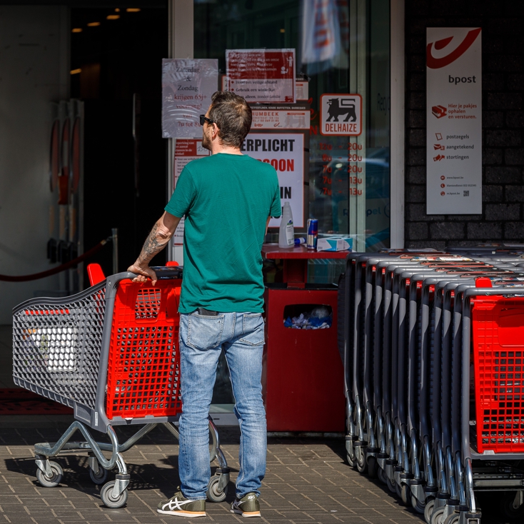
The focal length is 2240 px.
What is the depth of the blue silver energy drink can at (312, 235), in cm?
1425.8
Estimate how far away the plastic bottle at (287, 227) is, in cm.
1408.6
